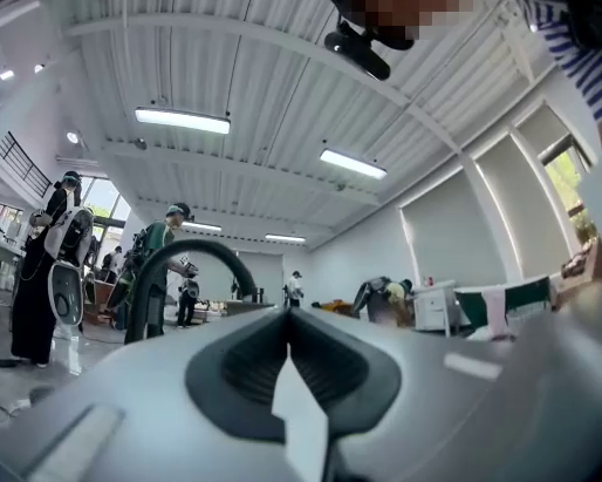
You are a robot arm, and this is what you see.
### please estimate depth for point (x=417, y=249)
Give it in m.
About 3.231 metres.

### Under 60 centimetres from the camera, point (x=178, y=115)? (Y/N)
N.

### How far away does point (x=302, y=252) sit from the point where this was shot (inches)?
About 228.9 inches.

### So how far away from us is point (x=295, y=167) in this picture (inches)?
About 109.3 inches.

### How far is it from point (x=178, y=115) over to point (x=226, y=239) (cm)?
About 353.6 centimetres.

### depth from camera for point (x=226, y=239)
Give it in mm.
About 4554 millimetres.

